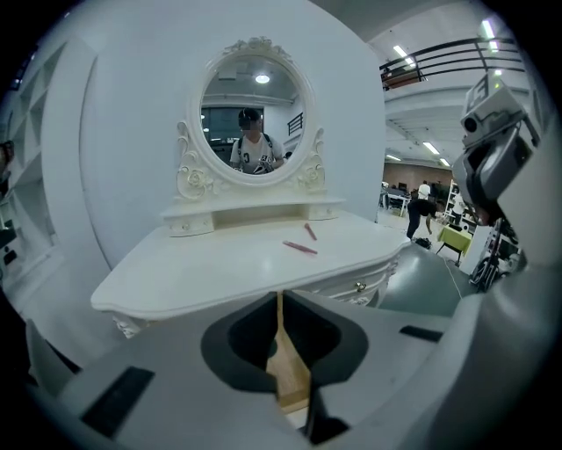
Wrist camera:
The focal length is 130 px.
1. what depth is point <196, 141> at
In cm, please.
about 40.1 cm
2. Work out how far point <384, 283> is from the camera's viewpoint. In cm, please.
about 44.7 cm
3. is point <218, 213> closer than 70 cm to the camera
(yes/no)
yes
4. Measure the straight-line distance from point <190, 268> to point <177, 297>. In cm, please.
about 8.6 cm
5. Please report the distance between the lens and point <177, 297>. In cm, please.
about 19.3 cm
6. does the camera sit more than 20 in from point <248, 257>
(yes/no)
no
